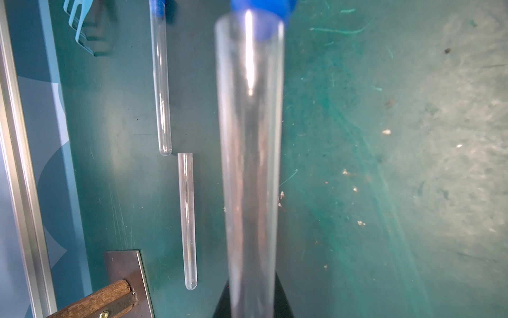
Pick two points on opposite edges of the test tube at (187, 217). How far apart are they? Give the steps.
Real size ≈ 14.9 cm
Edge pixels: (185, 153), (190, 289)
Apparent size = √((190 - 185)² + (289 - 153)²) = 136 px
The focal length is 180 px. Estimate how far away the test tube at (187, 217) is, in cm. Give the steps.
Depth = focal length × real size / apparent size = 180 × 14.9 / 136 = 19.7 cm
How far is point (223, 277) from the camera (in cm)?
18.7
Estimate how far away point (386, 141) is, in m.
0.106
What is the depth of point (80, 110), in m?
0.331
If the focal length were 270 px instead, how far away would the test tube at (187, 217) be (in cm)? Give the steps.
Depth = focal length × real size / apparent size = 270 × 14.9 / 136 = 29.6 cm
